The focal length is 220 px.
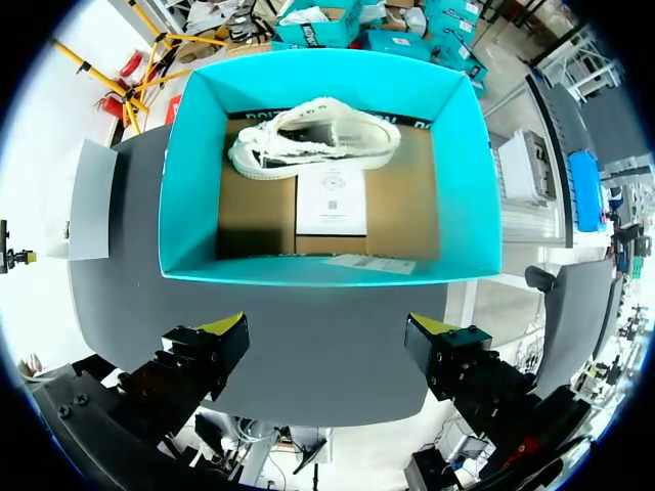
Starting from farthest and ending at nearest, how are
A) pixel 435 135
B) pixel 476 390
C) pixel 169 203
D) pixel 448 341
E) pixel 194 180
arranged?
pixel 435 135
pixel 194 180
pixel 169 203
pixel 448 341
pixel 476 390

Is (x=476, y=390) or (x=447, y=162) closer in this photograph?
(x=476, y=390)

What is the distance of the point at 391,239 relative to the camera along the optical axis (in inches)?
13.70

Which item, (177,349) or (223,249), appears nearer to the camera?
(177,349)

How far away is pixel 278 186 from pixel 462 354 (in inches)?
13.40

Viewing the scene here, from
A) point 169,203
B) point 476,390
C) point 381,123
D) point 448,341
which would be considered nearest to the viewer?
point 476,390

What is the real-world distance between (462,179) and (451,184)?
0.029 m

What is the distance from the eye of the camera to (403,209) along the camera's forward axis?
1.138 ft

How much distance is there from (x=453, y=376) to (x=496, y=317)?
113.5 centimetres

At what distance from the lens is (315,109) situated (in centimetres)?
25.6

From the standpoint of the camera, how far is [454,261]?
0.989 feet

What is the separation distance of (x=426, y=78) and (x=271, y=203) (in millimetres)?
314

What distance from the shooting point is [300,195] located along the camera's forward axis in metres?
0.346

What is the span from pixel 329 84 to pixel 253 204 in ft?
0.748

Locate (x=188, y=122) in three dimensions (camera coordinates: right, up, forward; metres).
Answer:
(-0.191, 0.165, 0.214)

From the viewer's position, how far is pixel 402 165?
13.57 inches

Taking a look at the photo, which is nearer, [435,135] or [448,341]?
[448,341]

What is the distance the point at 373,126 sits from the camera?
28.6 centimetres

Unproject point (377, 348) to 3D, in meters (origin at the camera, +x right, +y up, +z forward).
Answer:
(0.086, -0.191, 0.353)

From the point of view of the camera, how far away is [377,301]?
351 mm

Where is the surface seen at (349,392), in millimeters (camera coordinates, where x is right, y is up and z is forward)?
(40, -296, 354)

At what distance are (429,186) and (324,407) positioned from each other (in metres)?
0.479

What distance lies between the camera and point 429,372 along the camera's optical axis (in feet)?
0.263
